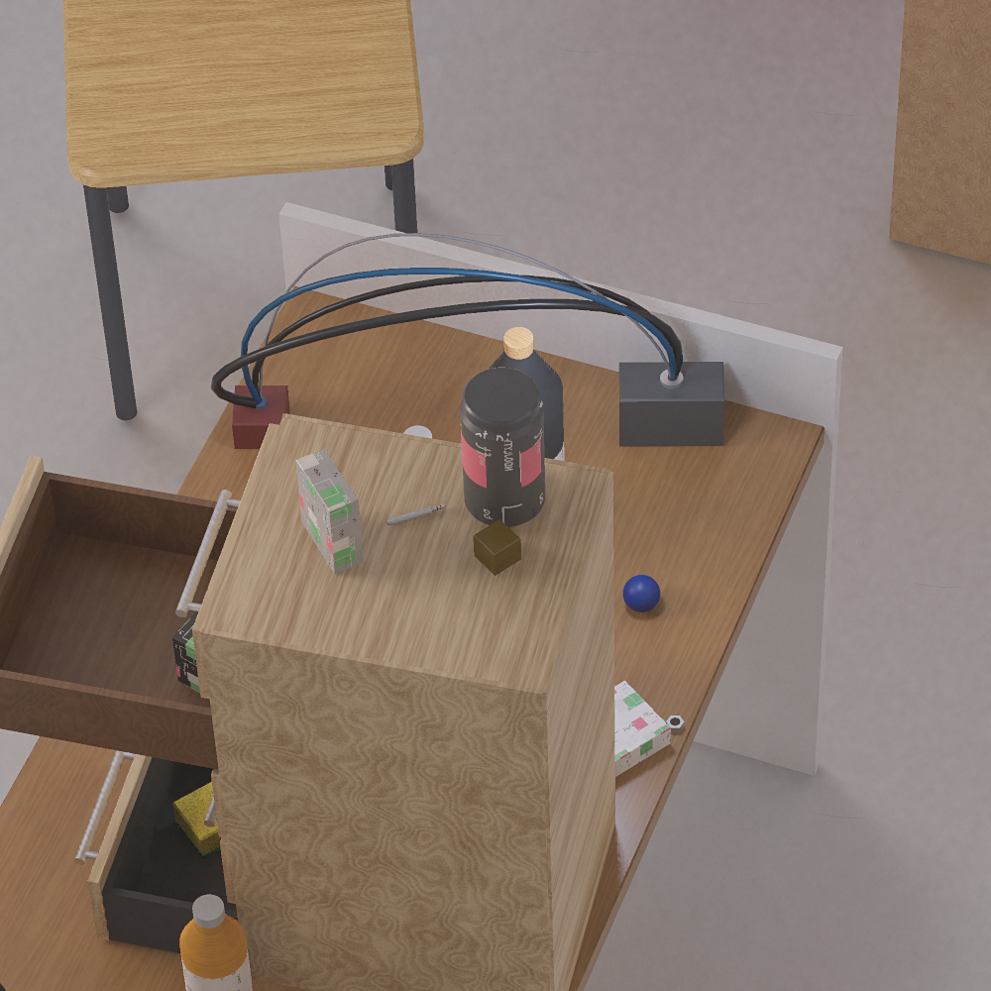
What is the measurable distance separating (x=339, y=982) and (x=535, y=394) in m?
0.717

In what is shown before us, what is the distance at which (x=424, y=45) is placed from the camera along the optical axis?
588.1 centimetres

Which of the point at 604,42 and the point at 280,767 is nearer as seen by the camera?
the point at 280,767

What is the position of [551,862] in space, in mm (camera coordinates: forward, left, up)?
(3832, -52, -338)

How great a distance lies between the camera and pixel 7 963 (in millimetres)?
4120

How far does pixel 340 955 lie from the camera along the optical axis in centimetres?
403.0

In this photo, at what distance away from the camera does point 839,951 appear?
4.866 metres

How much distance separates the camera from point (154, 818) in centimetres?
418.9

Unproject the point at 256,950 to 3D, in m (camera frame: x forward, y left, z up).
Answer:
(4.061, 0.234, -0.444)

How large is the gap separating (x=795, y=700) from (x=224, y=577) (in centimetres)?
135.7

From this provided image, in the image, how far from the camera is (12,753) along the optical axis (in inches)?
200.22

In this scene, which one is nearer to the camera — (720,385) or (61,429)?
(720,385)

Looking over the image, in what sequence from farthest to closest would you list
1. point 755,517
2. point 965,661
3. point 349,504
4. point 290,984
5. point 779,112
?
1. point 779,112
2. point 965,661
3. point 755,517
4. point 290,984
5. point 349,504

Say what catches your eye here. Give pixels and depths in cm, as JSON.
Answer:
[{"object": "jar", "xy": [502, 447], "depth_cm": 366.7}, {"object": "bottle", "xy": [214, 949], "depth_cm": 395.1}]

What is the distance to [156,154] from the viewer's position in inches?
200.82

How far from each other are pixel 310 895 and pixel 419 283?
760 mm

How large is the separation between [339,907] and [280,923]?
0.252 ft

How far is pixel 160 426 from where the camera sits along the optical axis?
5426 millimetres
